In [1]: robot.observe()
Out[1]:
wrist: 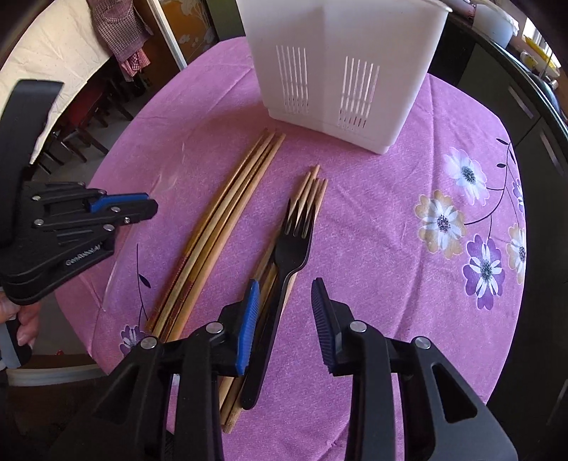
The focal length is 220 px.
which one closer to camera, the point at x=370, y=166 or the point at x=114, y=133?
point at x=370, y=166
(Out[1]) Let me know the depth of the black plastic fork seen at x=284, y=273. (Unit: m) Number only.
0.154
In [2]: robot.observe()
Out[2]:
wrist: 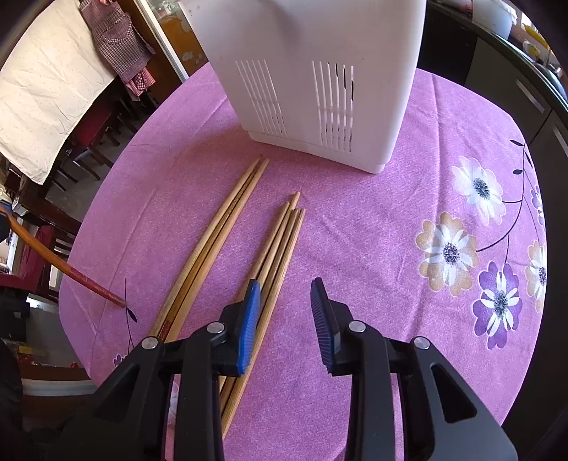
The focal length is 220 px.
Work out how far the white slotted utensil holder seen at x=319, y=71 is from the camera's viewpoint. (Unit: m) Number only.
0.094
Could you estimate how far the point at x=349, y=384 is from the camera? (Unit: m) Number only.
0.115
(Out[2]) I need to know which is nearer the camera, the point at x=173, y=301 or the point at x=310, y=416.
point at x=310, y=416
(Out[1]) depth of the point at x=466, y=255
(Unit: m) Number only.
0.149
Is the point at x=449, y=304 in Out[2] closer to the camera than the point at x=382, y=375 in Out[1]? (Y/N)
N
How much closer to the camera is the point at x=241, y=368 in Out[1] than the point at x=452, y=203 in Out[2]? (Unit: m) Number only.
0.076
